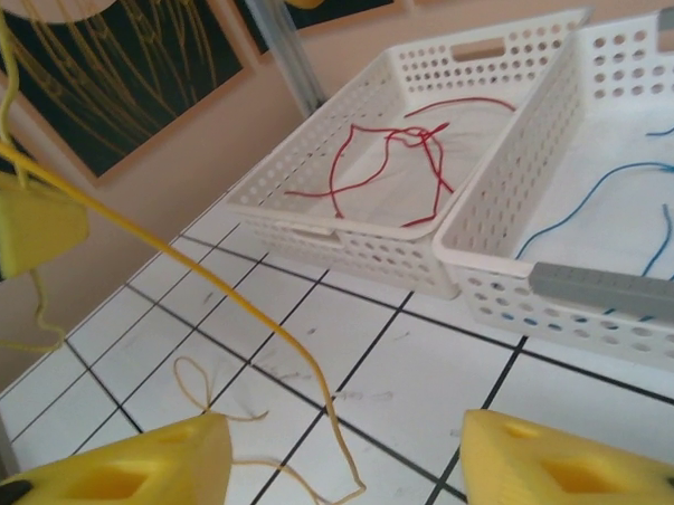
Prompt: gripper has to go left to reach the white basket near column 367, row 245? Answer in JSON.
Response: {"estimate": false}

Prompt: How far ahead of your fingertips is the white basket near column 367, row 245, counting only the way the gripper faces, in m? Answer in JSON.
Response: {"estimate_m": 0.250}

